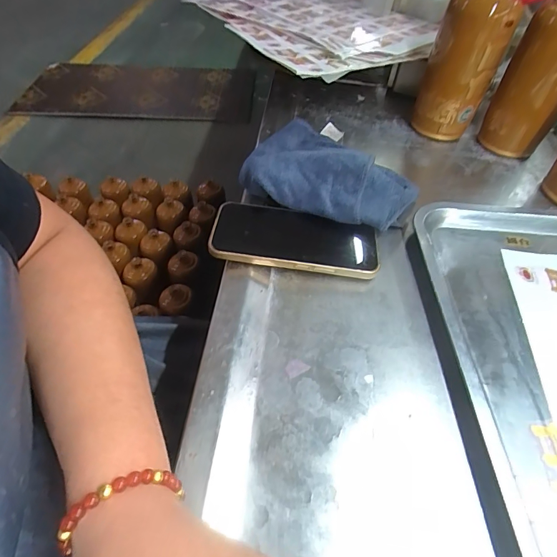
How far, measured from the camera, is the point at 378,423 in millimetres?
274

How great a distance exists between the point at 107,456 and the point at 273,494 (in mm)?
114

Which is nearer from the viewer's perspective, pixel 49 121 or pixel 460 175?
pixel 460 175

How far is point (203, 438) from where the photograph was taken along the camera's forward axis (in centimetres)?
25.3

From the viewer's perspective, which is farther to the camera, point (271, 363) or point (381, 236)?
point (381, 236)

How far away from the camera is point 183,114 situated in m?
1.940

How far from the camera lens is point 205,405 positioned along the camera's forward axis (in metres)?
0.267

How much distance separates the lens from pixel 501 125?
0.530 metres

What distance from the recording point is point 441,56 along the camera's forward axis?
1.806ft

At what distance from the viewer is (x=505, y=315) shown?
1.122ft

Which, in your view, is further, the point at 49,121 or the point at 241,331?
the point at 49,121

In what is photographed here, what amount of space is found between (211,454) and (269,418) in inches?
1.79

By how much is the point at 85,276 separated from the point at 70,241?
42 mm

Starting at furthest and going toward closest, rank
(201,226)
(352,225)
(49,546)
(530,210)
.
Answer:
(201,226), (530,210), (352,225), (49,546)

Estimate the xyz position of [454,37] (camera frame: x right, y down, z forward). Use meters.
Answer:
(0.242, -0.332, 0.529)

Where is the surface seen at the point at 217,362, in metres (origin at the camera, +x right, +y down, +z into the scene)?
(-0.046, 0.063, 0.288)

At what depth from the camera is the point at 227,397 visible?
27.1 cm

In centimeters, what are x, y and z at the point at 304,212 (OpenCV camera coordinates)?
(2.7, -6.8, 39.3)

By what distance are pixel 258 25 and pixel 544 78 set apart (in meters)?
0.399

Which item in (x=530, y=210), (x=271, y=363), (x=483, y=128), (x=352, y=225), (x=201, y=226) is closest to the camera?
(x=271, y=363)

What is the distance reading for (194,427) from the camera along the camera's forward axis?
0.257m

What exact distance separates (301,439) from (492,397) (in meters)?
0.151

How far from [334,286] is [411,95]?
17.73 inches
